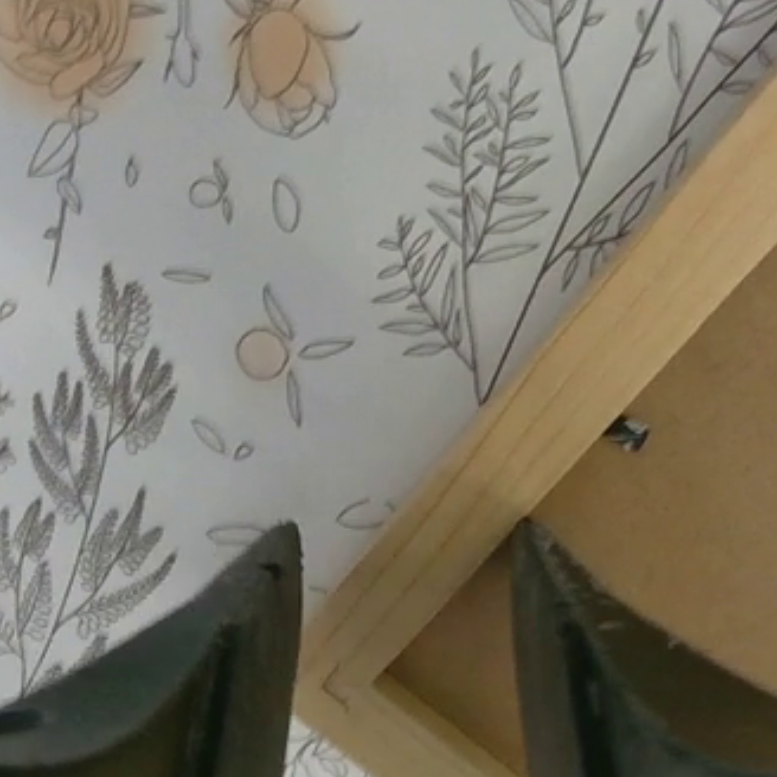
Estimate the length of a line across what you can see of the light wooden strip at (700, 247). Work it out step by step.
Real size: about 1.4 cm
Edges: (664, 214), (737, 281)
Apparent size = sqrt((737 - 664)^2 + (281 - 214)^2) = 99 px
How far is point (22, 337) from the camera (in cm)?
16.8
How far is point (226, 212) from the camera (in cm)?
15.4
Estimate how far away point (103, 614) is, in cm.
18.3
